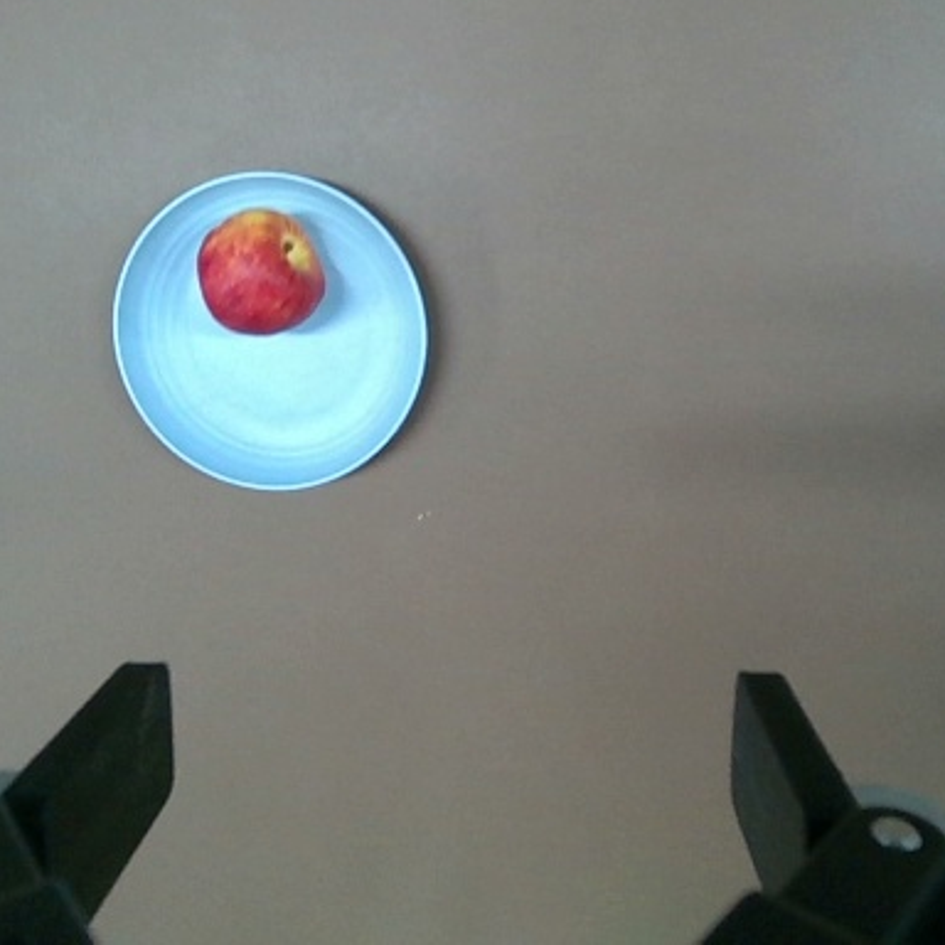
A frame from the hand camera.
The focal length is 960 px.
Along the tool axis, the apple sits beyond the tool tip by 34.7 cm.
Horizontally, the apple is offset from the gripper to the left.
